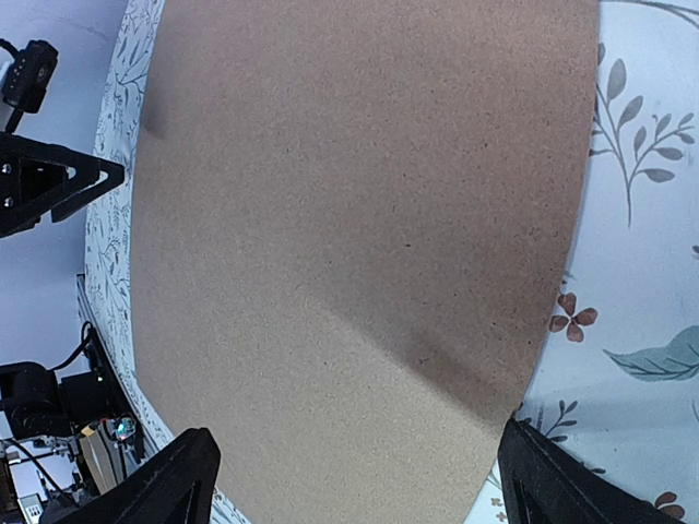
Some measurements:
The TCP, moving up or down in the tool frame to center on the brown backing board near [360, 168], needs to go 6.3 cm up.
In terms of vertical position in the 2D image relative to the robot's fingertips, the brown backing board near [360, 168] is further up.
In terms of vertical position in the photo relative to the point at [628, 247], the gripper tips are further down.
